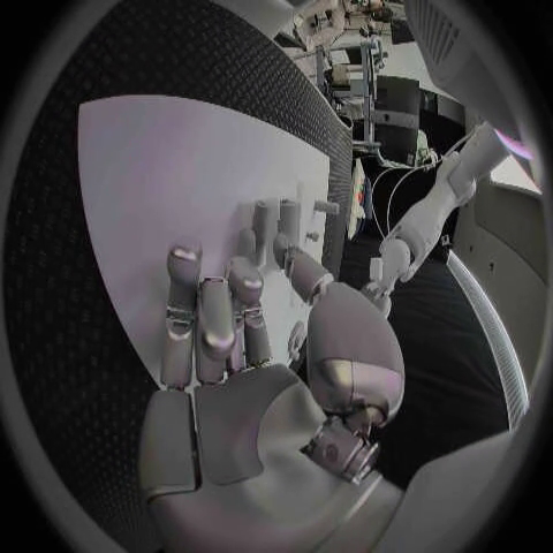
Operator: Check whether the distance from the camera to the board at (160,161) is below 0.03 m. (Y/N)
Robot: N
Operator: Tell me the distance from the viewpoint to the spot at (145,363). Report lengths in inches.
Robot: 3.3 in from the camera.
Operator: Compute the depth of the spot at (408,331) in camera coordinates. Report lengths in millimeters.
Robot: Its depth is about 1115 mm.
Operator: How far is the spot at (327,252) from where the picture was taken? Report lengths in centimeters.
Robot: I'd say 43.1 cm.
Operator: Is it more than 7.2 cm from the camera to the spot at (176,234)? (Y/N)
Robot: Y
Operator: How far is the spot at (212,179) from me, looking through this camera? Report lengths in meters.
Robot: The depth is 0.103 m.
